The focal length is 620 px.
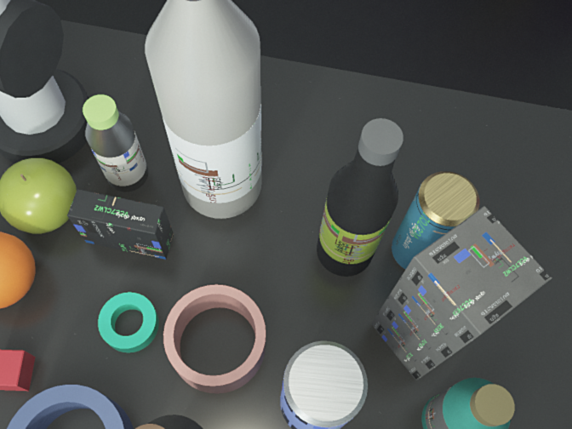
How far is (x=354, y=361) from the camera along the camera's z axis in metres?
0.491

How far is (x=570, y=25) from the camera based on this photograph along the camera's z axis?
1794 mm

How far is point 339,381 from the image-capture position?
48.4 cm

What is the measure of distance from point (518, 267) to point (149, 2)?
5.215 feet

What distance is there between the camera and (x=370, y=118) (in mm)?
726

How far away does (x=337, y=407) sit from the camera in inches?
18.75

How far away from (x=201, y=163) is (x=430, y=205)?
205 mm

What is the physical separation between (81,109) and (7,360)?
275 millimetres

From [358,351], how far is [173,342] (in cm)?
18.3

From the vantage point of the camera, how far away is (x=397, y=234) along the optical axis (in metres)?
0.632

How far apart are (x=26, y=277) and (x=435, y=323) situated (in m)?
0.382

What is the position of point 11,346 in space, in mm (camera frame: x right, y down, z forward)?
(-270, 130, 607)

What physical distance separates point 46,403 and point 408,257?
36.3 centimetres

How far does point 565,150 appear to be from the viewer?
717 mm

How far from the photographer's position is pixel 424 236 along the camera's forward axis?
0.565 metres

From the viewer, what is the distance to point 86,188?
679 millimetres

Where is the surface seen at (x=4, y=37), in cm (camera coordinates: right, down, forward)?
(-23.6, -14.8, 51.8)

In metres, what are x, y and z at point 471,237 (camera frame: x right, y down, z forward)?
(0.135, 0.017, 0.454)
